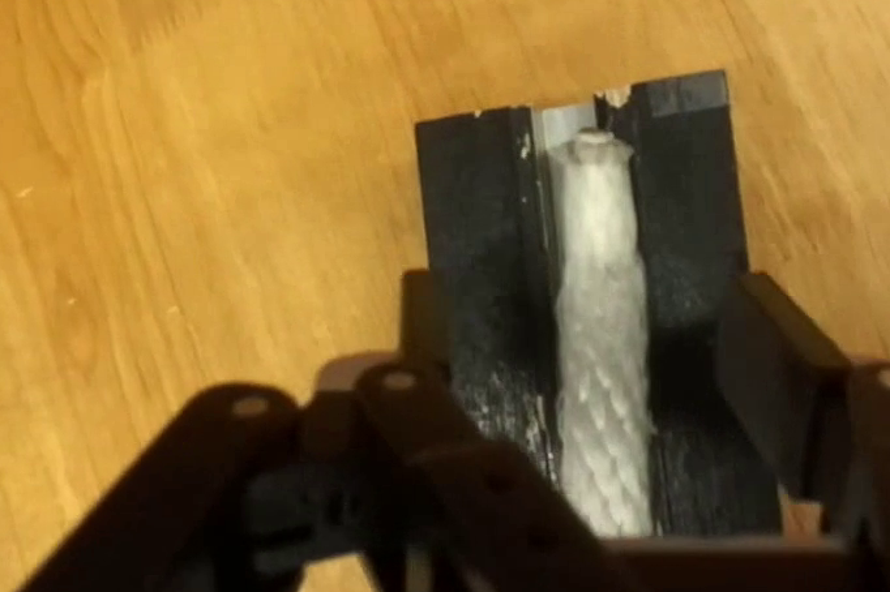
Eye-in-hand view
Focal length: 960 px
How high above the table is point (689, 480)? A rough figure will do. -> Approximately 2 inches.
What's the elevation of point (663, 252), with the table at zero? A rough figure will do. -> Approximately 2 inches.
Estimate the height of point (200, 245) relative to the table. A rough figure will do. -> Approximately 0 inches.
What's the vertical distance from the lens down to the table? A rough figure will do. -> Approximately 10 inches.
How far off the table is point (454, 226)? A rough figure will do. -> Approximately 2 inches.
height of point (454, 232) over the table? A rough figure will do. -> Approximately 2 inches.
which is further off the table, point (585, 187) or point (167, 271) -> Point (585, 187).
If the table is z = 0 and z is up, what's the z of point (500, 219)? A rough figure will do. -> Approximately 2 inches.
